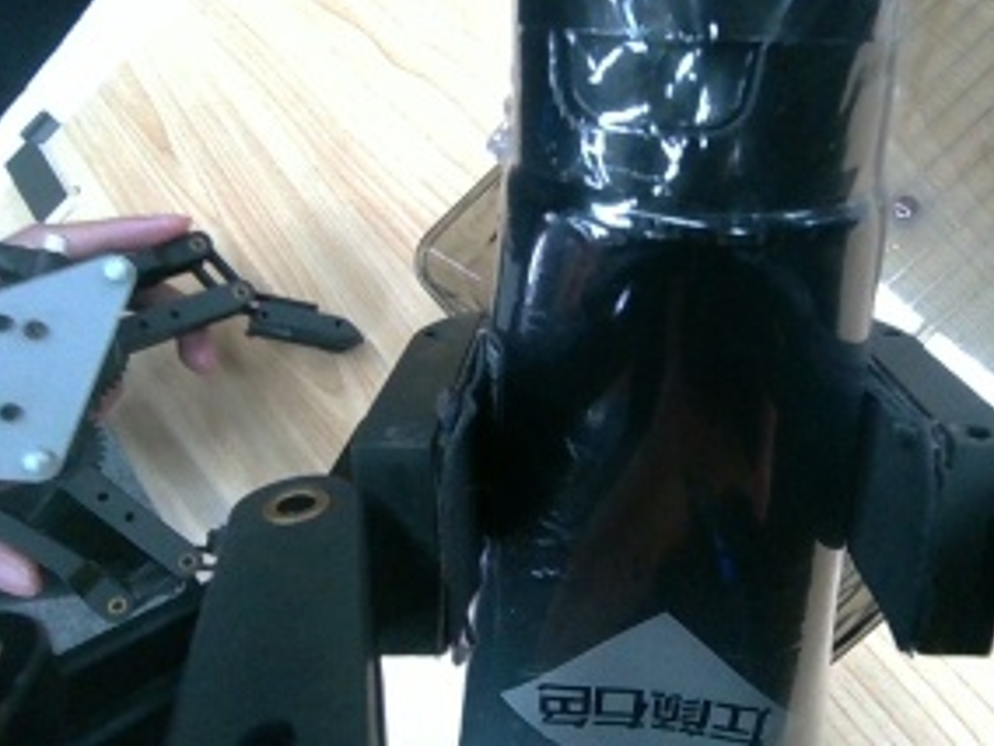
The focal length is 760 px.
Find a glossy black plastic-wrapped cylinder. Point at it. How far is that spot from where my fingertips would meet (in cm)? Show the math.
Where the fingertips would meet: pixel (650, 369), depth ≈ 11.2 cm
Glossy black plastic-wrapped cylinder: pixel (708, 54), depth ≈ 6.4 cm
Forward = object depth − fingertip depth = 6.4 − 11.2 = -4.8 cm
Right of the fingertips ≈ 0.1 cm
Down from the fingertips ≈ -2.9 cm
Distance = √(forward² + right² + down²) = √((-4.8)² + 0.1² + (-2.9)²) = 5.6 cm
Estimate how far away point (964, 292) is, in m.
0.254
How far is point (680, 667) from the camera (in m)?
0.078
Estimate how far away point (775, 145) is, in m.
0.066
